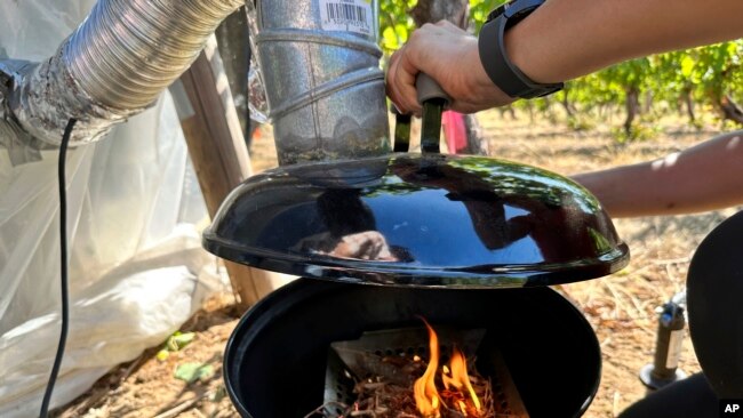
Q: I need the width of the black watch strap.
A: 22 millimetres
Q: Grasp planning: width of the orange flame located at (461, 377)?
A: 25 millimetres
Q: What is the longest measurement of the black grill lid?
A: 298 millimetres
